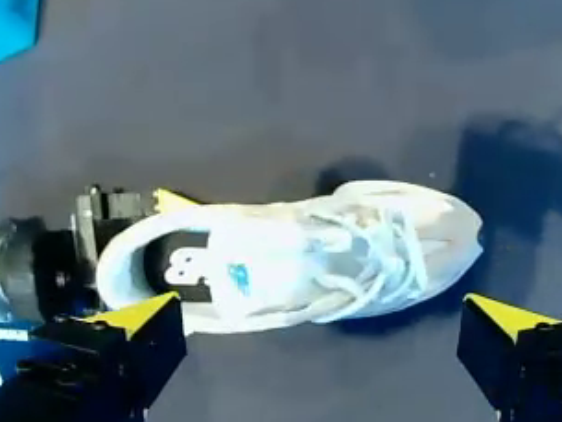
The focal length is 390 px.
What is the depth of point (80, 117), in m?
0.334
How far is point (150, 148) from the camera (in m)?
0.334
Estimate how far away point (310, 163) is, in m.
0.339
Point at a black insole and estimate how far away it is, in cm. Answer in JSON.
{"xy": [172, 251], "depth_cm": 28.3}
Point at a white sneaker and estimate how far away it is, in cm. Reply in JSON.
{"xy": [380, 246], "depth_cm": 24.8}
